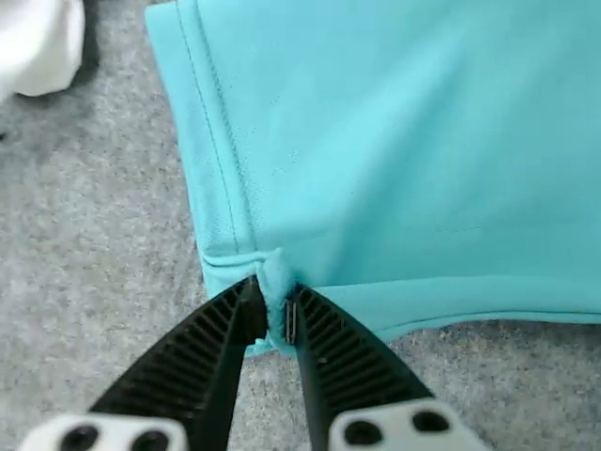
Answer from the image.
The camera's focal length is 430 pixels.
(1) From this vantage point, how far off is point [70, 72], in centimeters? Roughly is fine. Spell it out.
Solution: sixteen centimetres
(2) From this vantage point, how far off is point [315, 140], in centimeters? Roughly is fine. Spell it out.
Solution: fifteen centimetres
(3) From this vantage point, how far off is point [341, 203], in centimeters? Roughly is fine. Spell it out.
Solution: fifteen centimetres
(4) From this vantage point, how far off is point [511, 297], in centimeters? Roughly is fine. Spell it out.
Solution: fifteen centimetres
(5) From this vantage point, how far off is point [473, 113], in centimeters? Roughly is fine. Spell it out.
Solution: fifteen centimetres
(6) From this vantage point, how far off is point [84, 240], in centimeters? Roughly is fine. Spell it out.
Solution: eighteen centimetres
